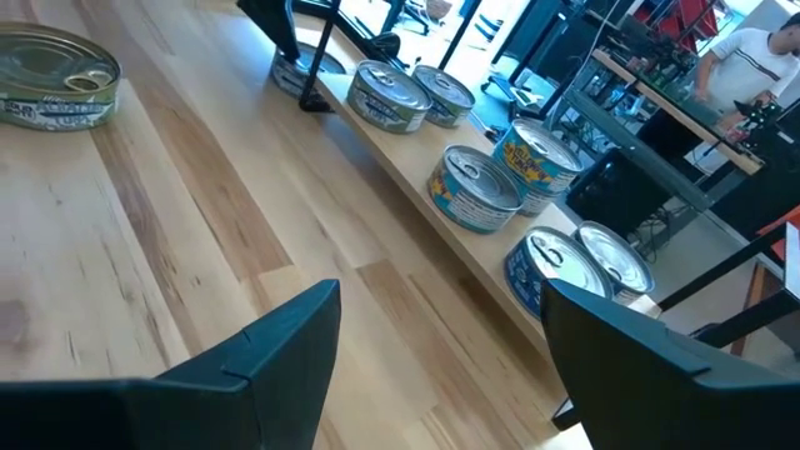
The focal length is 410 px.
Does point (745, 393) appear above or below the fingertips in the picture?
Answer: In the picture, point (745, 393) is below the fingertips.
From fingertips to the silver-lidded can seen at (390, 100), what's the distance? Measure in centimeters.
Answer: Right now, the silver-lidded can seen at (390, 100) is 32 cm from the gripper tips.
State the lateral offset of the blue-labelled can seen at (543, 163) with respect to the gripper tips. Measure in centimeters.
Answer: Measured left/right from the fingertips, the blue-labelled can seen at (543, 163) sits 12 cm right.
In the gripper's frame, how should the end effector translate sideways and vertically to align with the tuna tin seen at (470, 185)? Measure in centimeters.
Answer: The sideways and vertical offset from the gripper's axis to the tuna tin seen at (470, 185) is 4 cm right and 3 cm down.
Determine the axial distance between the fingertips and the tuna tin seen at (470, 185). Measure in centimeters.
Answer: To be level with the tuna tin seen at (470, 185), the gripper must still advance 24 cm.
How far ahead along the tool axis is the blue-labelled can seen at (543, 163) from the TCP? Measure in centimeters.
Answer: The gripper's remaining advance to be level with the blue-labelled can seen at (543, 163) is 29 cm.
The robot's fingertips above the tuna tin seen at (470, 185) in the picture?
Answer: No.
